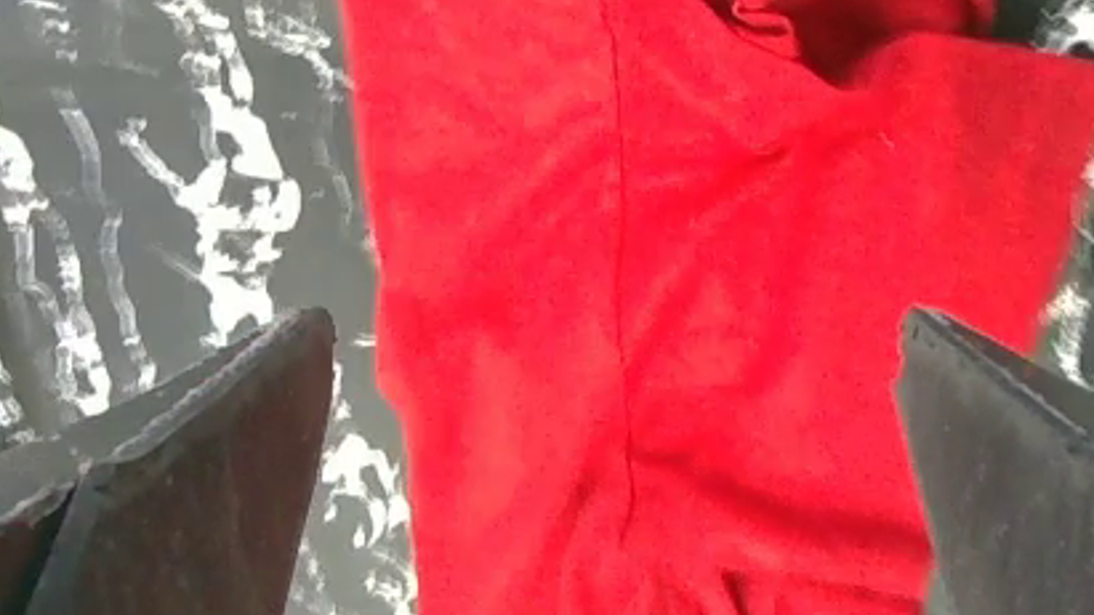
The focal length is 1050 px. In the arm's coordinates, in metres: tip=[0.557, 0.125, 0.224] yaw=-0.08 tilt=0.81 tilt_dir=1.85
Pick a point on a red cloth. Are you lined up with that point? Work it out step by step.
Red cloth: pixel (677, 161)
Spot straight below the gripper: (832, 185)
Error right in the picture ≈ -0.051 m
Error up in the picture ≈ 0.007 m
Picture right, in the arm's axes = (cos(yaw), sin(yaw)) = (cos(-0.08), sin(-0.08)) = (0.997, -0.080)
Picture up, in the arm's axes = (-sin(yaw), cos(yaw)) = (0.080, 0.997)
Move = error right × picture right + error up × picture up = -0.051 × (0.997, -0.080) + 0.007 × (0.080, 0.997) = (-0.050, 0.011) m
New position = tip + move = (0.557, 0.125) + (-0.050, 0.011) = (0.507, 0.136) m
Distance to move = √((-0.050)² + 0.011²) = 0.051 m
Lined up (within 0.02 m)? 0.051 ≥ 0.02, so no
